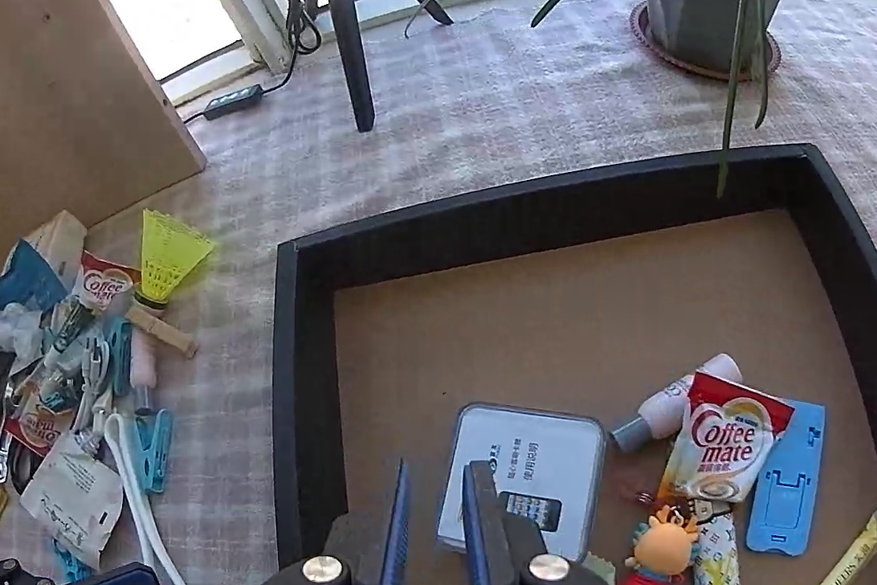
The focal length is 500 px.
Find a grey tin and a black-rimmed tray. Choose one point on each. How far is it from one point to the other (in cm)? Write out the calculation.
Grey tin: at (525, 484), depth ≈ 20.4 cm
Black-rimmed tray: at (306, 413), depth ≈ 23.2 cm
Offset in the image plane ≈ 10.5 cm
Depth offset = 23.2 - 20.4 = 2.8 cm
Straight-line distance = √(offset in the image plane² + depth offset²) = √(10.5² + 2.8²) = 10.9 cm
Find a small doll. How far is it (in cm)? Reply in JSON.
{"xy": [659, 554], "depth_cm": 18.5}
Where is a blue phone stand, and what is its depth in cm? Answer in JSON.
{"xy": [788, 493], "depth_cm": 18.6}
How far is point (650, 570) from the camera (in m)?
0.186
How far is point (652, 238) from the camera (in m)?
0.261
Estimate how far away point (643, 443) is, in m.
0.215
